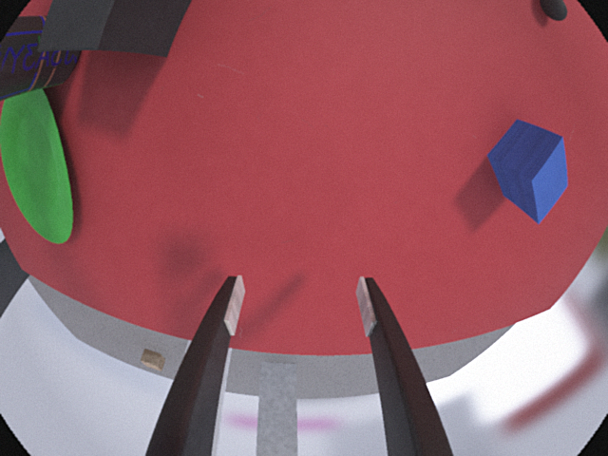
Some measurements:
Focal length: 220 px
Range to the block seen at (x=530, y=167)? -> 0.079 m.
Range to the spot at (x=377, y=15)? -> 0.072 m.
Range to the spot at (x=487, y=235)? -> 0.154 m.
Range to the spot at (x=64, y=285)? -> 0.195 m.
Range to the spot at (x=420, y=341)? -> 0.262 m.
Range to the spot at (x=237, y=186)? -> 0.127 m.
